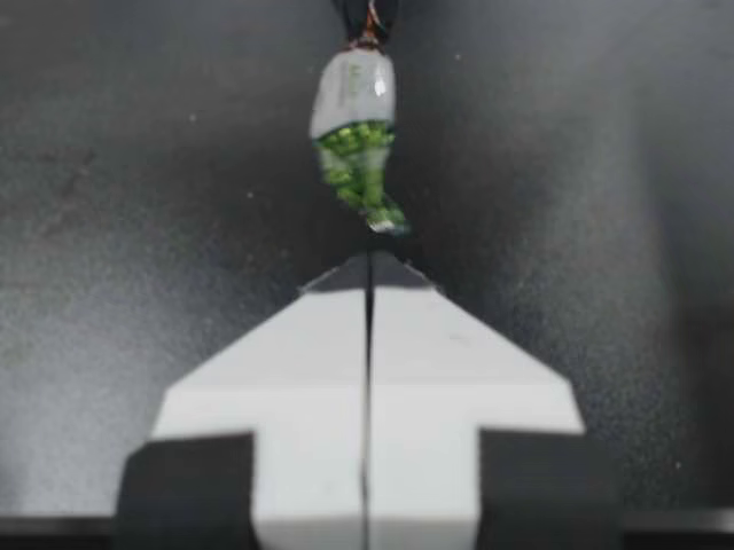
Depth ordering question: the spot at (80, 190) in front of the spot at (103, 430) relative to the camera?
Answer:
no
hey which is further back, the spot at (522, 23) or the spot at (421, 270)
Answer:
spot at (522, 23)
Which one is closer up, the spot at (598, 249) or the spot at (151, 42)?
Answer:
spot at (598, 249)
